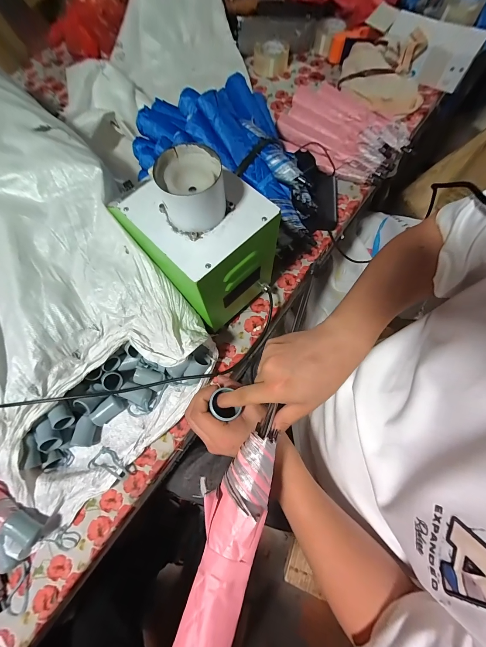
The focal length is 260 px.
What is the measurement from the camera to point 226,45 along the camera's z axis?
35.52 inches

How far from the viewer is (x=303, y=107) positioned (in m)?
0.774

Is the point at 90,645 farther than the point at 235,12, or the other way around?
the point at 235,12

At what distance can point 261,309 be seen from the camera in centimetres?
59.2

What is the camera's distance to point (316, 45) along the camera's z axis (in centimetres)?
90.5

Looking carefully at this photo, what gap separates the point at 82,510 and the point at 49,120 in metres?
0.756

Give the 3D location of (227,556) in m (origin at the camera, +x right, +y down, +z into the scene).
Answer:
(-0.015, 0.210, 0.215)

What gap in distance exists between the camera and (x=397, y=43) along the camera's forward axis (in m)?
0.754

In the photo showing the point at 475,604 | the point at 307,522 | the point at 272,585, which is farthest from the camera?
the point at 272,585

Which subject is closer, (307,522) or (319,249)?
(307,522)

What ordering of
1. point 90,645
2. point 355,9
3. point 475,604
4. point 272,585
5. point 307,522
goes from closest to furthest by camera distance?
1. point 475,604
2. point 307,522
3. point 90,645
4. point 355,9
5. point 272,585

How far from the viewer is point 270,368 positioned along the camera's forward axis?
264 millimetres

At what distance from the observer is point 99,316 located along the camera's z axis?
48.6 cm

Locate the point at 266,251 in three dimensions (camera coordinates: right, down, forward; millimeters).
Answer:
(49, -150, 571)

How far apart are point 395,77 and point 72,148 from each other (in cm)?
82.3

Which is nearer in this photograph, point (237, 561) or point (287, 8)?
point (237, 561)

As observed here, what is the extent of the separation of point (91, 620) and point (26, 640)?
0.177 meters

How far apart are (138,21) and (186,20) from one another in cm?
15.2

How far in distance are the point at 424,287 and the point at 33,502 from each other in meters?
0.703

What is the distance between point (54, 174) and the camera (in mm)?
489

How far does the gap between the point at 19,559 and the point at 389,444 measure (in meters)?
0.606

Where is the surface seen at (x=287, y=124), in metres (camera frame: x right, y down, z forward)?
(0.115, -0.529, 0.741)

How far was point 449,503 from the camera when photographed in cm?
20.0
